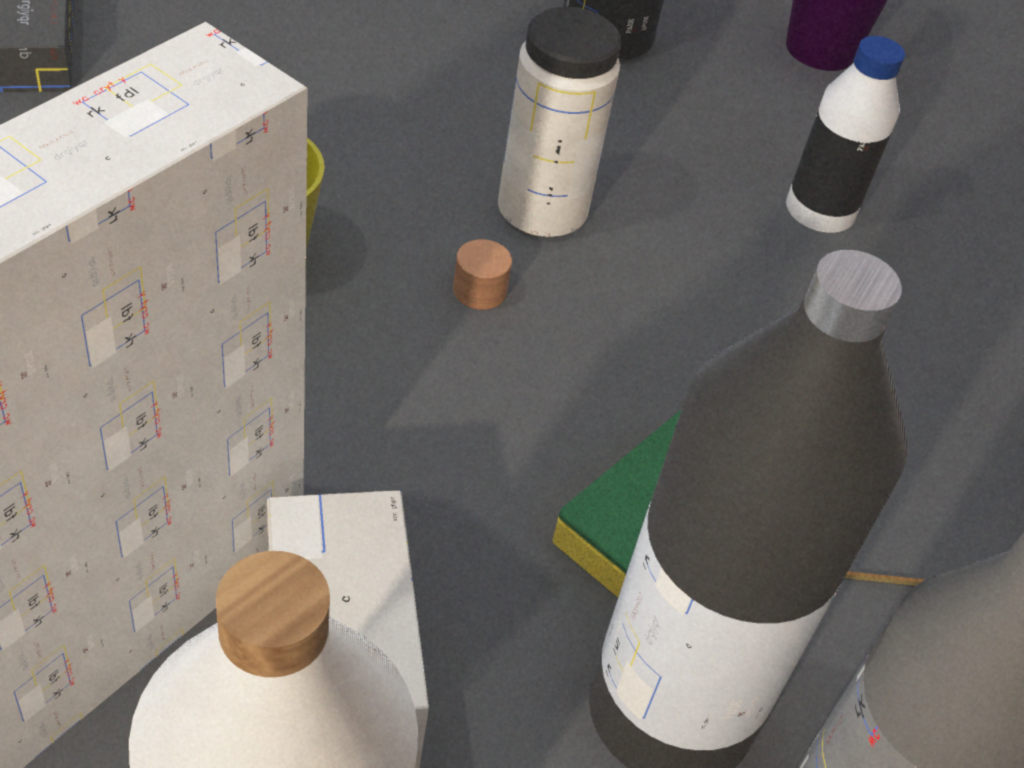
<question>What's the cylinder's width?</question>
<answer>Approx. 1.3 in.</answer>
<question>Which is at less depth: the bottle at <753, 524> or the jar at <558, 120>?</question>
<answer>The bottle.</answer>
<question>the depth at the cylinder?</question>
<answer>Approx. 33.7 in.</answer>
